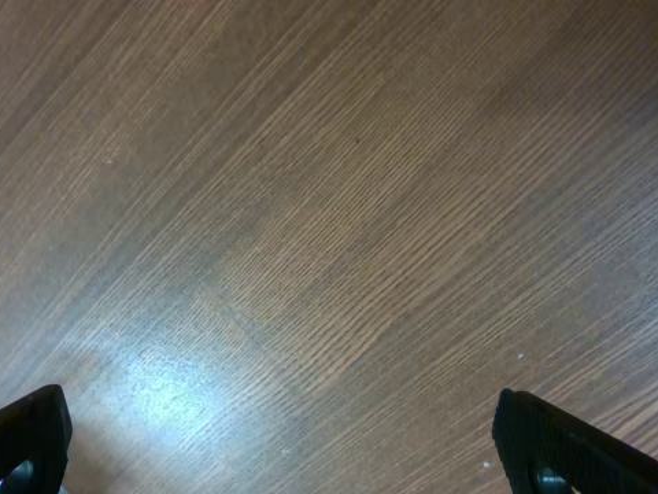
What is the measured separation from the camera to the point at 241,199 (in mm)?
278

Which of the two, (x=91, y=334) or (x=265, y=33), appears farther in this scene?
(x=91, y=334)

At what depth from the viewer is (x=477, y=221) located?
255 millimetres

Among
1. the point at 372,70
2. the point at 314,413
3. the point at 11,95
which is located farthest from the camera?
the point at 11,95

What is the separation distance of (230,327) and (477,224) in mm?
163

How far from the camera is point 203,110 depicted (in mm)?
277

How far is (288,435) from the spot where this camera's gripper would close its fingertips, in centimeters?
20.9

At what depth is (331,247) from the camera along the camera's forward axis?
0.270m

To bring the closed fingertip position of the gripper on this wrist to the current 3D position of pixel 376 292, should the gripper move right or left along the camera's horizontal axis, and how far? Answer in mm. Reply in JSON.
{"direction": "right", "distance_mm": 35}

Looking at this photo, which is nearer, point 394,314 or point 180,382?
point 394,314

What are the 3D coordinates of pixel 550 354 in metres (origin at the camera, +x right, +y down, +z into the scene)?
(0.121, 0.059, 0.254)

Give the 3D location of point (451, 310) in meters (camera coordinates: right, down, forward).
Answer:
(0.070, 0.036, 0.261)

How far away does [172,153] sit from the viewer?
283 millimetres

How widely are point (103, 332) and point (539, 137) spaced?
302 millimetres

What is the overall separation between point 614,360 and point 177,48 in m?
0.314

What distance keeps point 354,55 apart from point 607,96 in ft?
0.443

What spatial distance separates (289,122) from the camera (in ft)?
0.883

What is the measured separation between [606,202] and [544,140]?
0.148 feet

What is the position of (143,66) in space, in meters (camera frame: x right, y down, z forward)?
(-0.122, -0.119, 0.282)

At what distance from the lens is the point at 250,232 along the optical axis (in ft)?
0.913

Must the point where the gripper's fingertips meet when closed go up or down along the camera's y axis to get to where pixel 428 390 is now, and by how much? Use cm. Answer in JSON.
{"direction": "down", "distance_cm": 5.0}

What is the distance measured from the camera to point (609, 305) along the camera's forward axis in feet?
0.811

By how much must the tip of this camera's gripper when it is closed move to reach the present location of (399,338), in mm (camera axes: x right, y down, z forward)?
(49, 19, 173)

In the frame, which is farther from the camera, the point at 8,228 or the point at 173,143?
the point at 8,228

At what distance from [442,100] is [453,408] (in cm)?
17.6

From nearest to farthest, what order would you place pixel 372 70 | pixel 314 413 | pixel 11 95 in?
pixel 372 70
pixel 314 413
pixel 11 95

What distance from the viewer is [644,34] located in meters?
0.235
